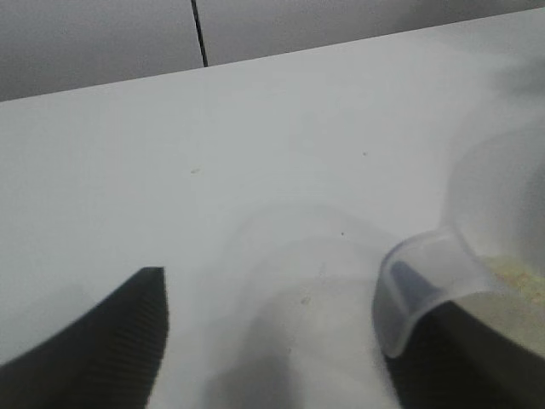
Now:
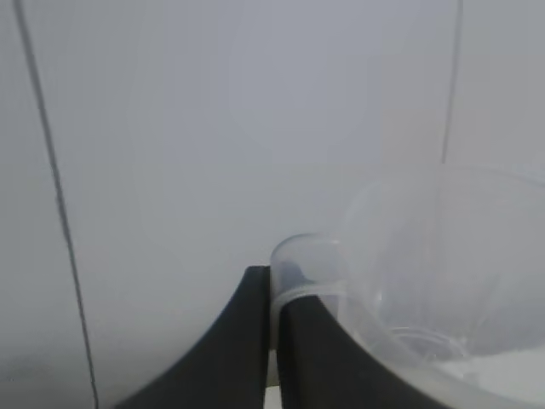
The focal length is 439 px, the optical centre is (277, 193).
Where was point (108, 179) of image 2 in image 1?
out of view
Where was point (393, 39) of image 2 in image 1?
out of view
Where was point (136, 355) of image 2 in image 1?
[240, 24]
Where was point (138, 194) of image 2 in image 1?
out of view
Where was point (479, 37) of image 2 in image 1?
out of view
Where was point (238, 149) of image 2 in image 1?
out of view
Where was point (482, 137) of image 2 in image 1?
out of view
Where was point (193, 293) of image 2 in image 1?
out of view
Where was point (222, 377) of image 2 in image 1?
on the gripper
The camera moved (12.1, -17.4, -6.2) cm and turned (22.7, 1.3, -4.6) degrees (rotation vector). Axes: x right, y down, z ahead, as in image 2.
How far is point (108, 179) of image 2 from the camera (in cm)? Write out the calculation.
Match in image 1: out of view, so can't triangulate
Estimated depth ≈ 42.4 cm
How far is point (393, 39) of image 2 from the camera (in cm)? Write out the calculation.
Match in image 1: out of view, so can't triangulate
Estimated depth ≈ 44.7 cm
